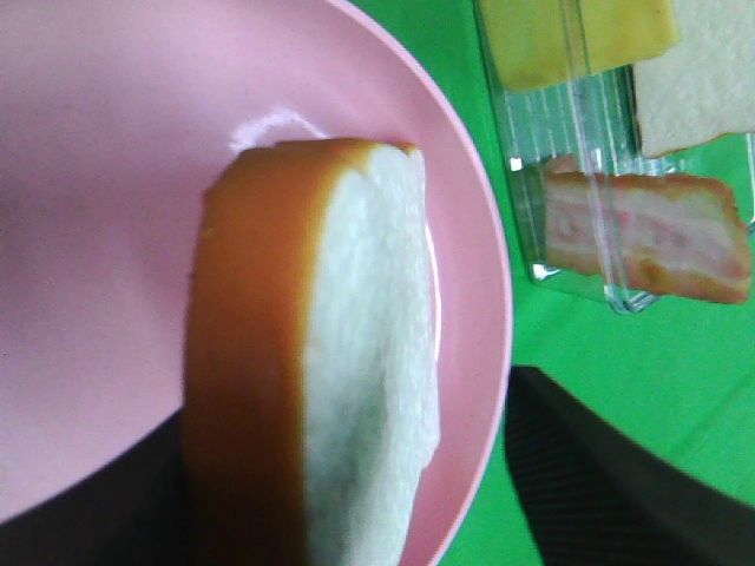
1. Is my end effector aligned on the round pink plate at column 132, row 99 inside 1.6 inches? Answer yes or no.
No.
2. How far is the bread slice at column 276, row 395 displaced sideways from the gripper fingers?
Left by 0.5 inches.
3. Along the hand's own axes, what displacement gets it to the bacon strip at column 682, row 247?
Right by 4.1 inches; up by 0.2 inches; forward by 3.2 inches.
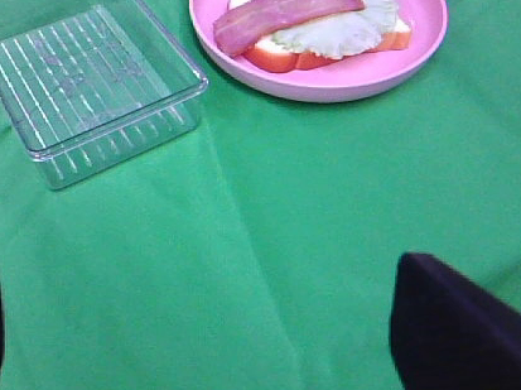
4. How far is the bacon at column 293, row 5 displaced sideways from the gripper fingers?
Right by 3.4 inches.
